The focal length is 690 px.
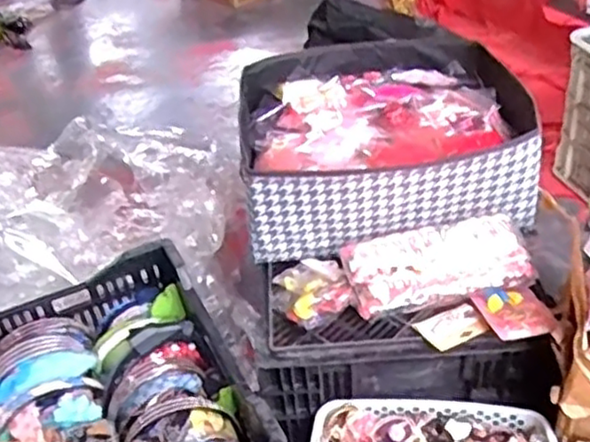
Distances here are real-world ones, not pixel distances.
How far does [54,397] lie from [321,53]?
2.180 feet

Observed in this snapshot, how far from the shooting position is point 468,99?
103.0 centimetres

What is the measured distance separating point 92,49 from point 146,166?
1093 millimetres

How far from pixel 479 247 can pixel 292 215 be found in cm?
24.9

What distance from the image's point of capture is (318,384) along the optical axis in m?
0.92

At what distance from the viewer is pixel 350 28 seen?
173.7cm

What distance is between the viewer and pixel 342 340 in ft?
2.96

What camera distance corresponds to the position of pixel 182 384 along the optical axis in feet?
2.87

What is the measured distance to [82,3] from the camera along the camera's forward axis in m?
2.69

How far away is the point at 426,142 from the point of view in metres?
0.95

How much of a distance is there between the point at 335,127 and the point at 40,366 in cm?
50.4

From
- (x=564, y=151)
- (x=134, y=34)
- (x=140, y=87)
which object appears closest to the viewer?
(x=564, y=151)

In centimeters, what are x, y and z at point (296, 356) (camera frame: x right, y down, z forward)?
(0.2, 17.4, 89.1)

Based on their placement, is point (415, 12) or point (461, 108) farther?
point (415, 12)

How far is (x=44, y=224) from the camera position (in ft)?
3.54

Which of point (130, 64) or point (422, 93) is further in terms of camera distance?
point (130, 64)

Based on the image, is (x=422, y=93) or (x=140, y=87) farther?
(x=140, y=87)

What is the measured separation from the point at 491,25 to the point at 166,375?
152.5 centimetres

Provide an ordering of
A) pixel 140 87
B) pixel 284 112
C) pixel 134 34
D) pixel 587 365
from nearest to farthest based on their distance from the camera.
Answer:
pixel 587 365
pixel 284 112
pixel 140 87
pixel 134 34

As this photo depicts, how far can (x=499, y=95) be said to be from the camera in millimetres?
1026

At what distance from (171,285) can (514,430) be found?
19.67 inches

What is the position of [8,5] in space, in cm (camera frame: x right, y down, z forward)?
(-109.1, -82.1, 261.1)

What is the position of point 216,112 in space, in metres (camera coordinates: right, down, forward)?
(-0.209, -0.289, 1.822)
